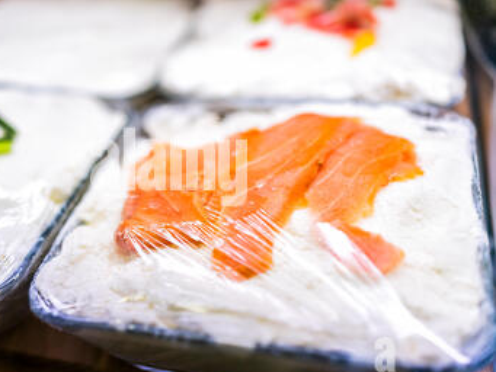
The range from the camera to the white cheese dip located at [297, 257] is 36.3 centimetres.
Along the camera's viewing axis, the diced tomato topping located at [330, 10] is 53.7 centimetres out.
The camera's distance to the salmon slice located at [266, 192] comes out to 38.6 centimetres.
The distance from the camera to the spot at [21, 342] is 39.6 centimetres.
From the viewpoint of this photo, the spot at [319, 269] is 35.8 centimetres away.
